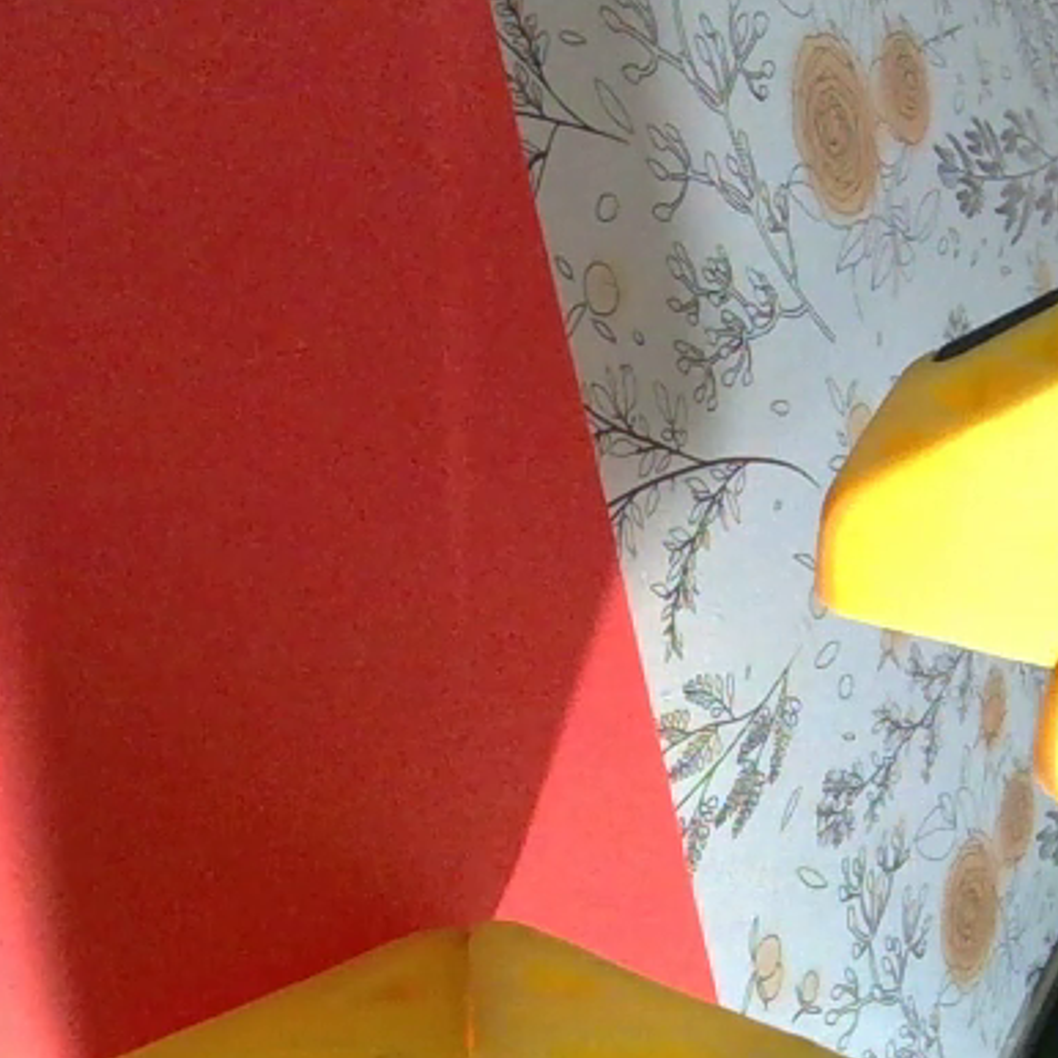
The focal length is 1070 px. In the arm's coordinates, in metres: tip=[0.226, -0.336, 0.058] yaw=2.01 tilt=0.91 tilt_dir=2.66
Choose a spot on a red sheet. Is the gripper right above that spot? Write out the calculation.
Red sheet: at (97, 629)
Spot straight below the gripper: (218, 903)
Offset right in the image ≈ -0.015 m
Offset up in the image ≈ 0.031 m
Image right, in the arm's axes = (cos(yaw), sin(yaw)) = (cos(2.01), sin(2.01)) = (-0.425, 0.905)
Image up, in the arm's axes = (-sin(yaw), cos(yaw)) = (-0.905, -0.425)
Move = offset right × image right + offset up × image up = -0.015 × (-0.425, 0.905) + 0.031 × (-0.905, -0.425) = (-0.022, -0.027) m
New position = tip + move = (0.226, -0.336) + (-0.022, -0.027) = (0.204, -0.363) m
Distance to move = √((-0.022)² + (-0.027)²) = 0.035 m
Lined up (within 0.02 m)? 0.035 ≥ 0.02, so no
